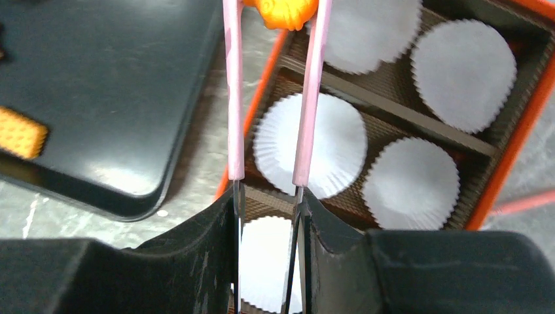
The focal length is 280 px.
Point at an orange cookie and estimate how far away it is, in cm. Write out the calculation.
Location: (23, 133)
Endpoints: (10, 152), (25, 117)
Size in pixels = √((25 - 10)² + (152 - 117)²) = 38 px
Real size ≈ 3.6 cm
Depth = focal length · real size / size in pixels = 280 · 3.6 / 38 = 26.5 cm
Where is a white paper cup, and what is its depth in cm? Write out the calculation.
Location: (411, 184)
Endpoints: (364, 183), (459, 183)
Size in pixels = 459 - 364 = 95 px
Real size ≈ 8.1 cm
Depth = focal length · real size / size in pixels = 280 · 8.1 / 95 = 23.9 cm
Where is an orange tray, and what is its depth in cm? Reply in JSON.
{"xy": [380, 93], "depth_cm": 23.9}
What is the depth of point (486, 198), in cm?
22.3
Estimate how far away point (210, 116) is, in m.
0.262
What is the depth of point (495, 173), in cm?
22.3
